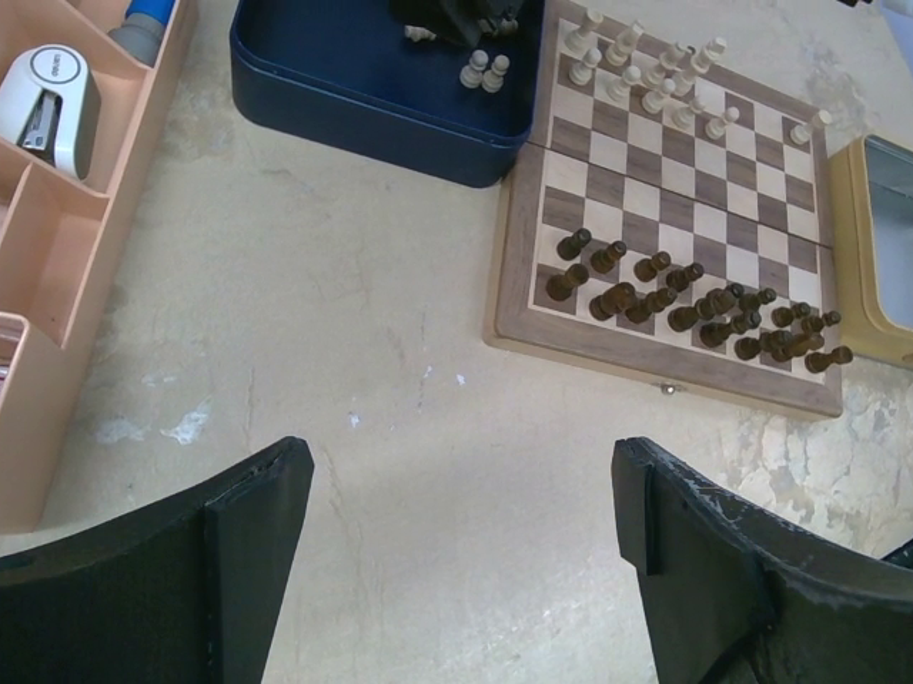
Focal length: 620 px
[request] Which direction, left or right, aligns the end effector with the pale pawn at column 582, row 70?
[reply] From the hand's current position, the pale pawn at column 582, row 70 is to the right.
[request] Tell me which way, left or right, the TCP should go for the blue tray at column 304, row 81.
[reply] Compared with the jaws, the blue tray is off to the left.
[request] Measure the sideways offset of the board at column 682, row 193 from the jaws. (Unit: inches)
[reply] For the fingers to line up with the board, the hand should shift 5.8 inches to the right.
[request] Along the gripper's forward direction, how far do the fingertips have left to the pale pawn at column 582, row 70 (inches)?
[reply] The gripper's remaining advance to be level with the pale pawn at column 582, row 70 is 14.7 inches.
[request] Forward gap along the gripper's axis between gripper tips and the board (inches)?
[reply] Projected onto the approach axis, the distance from the fingertips to the board comes to 12.6 inches.
